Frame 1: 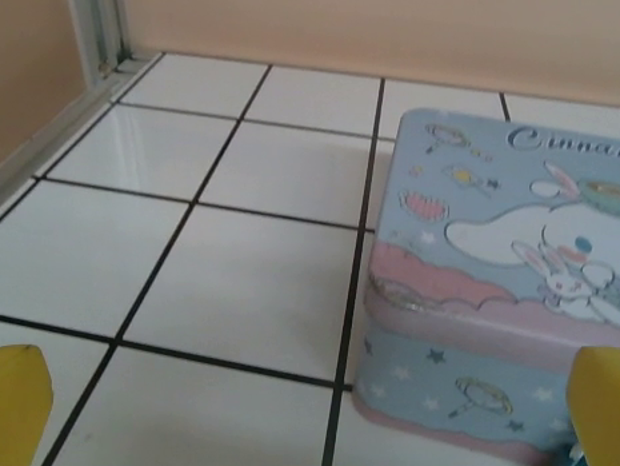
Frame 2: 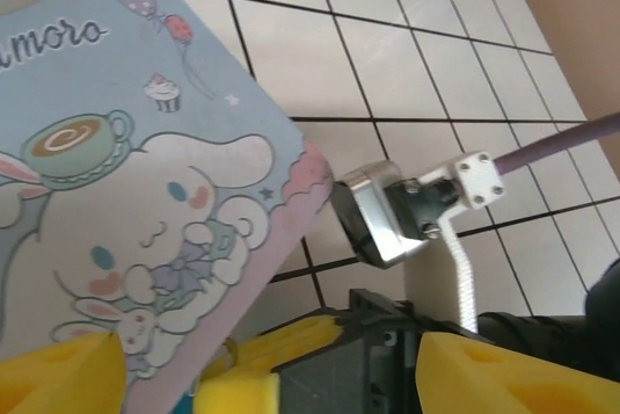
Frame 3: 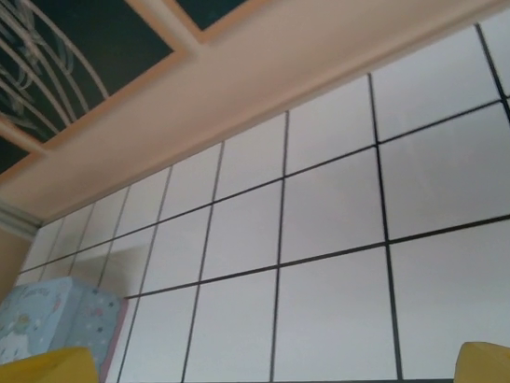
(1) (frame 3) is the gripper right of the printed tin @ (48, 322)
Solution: yep
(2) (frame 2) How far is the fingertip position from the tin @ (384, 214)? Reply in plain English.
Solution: It's 10.2 centimeters.
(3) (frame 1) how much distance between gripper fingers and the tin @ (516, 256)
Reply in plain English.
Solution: 11.3 centimeters away.
